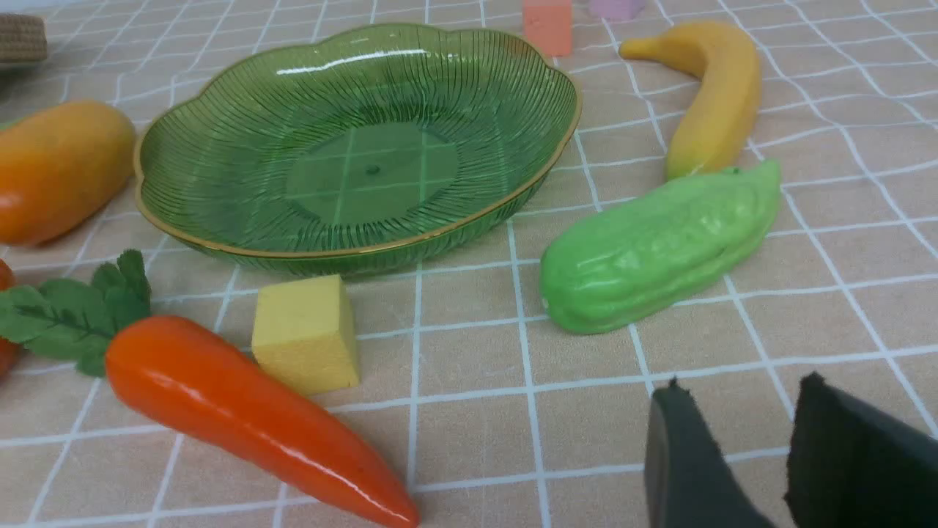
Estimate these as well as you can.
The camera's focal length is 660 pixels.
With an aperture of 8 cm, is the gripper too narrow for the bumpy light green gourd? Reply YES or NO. NO
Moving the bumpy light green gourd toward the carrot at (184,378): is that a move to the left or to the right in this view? left
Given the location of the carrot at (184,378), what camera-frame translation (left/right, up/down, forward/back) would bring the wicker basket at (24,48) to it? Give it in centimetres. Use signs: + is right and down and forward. +24.4, +21.5, -26.6
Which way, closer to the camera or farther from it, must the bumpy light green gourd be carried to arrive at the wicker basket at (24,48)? farther
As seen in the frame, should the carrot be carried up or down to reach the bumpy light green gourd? up
